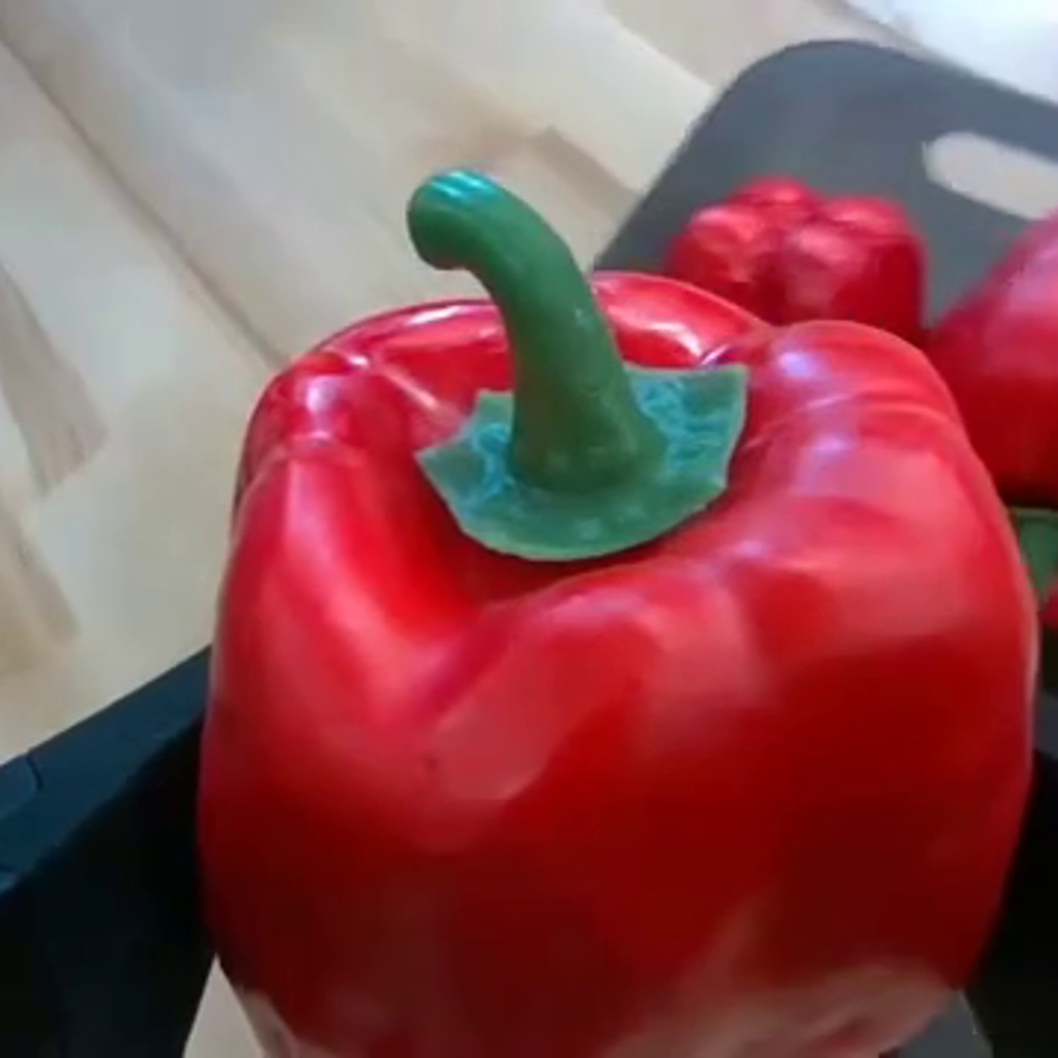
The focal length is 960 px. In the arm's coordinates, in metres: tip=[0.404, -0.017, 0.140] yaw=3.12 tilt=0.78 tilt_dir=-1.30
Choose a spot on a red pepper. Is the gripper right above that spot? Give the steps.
Red pepper: pixel (612, 662)
Spot straight below the gripper: (588, 689)
Gap right in the image ~ 0.010 m
Gap up in the image ~ -0.009 m (measured parallel to the ground, though from here the point appears above the landing spot)
Image right, in the arm's axes = (cos(yaw), sin(yaw)) = (cos(3.12), sin(3.12)) = (-1.000, 0.022)
Image up, in the arm's axes = (-sin(yaw), cos(yaw)) = (-0.022, -1.000)
Move = gap right * image right + gap up * image up = 0.010 * (-1.000, 0.022) + (-0.009) * (-0.022, -1.000) = (-0.010, 0.009) m
Goal = tip + move = (0.404, -0.017) + (-0.010, 0.009) = (0.394, -0.008) m
Length of the move = sqrt((-0.010)**2 + 0.009**2) = 0.013 m
Lined up (within 0.02 m)? 0.013 < 0.02, so yes
